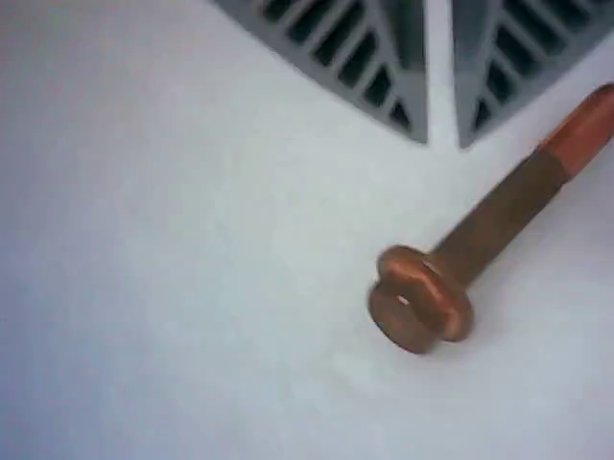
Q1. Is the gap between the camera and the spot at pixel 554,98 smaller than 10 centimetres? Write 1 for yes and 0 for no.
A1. 0

